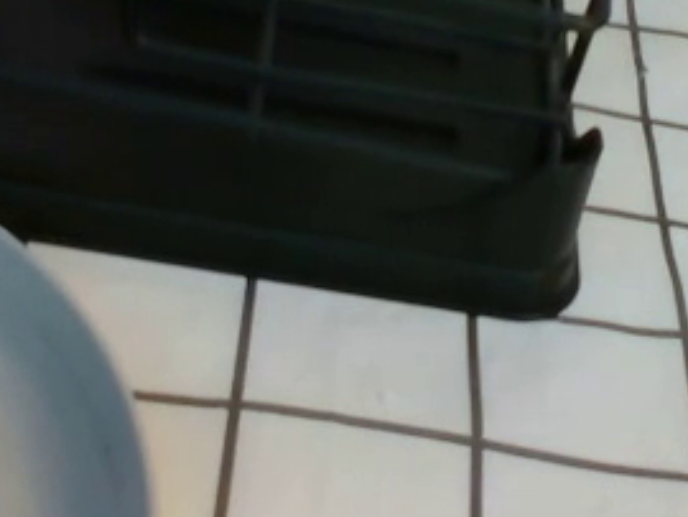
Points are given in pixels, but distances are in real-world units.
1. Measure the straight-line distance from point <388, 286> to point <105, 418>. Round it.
distance from point <388, 286> to point <105, 418> is roughly 8 cm
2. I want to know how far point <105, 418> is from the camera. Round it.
Point <105, 418> sits 28 cm from the camera.
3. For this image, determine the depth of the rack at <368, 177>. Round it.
The z-distance from the camera to the rack at <368, 177> is 33 cm.
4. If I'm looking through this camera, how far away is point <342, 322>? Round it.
Along the camera's viewing axis, point <342, 322> is 32 cm out.
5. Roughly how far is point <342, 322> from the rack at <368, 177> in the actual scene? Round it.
The distance separating point <342, 322> and the rack at <368, 177> is roughly 3 cm.
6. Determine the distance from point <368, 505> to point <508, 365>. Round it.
Measured in 3D, the distance from point <368, 505> to point <508, 365> is 5 cm.
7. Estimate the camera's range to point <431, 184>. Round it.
The image puts point <431, 184> at a depth of 33 cm.
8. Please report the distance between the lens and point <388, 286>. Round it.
The distance from the camera to point <388, 286> is 33 cm.
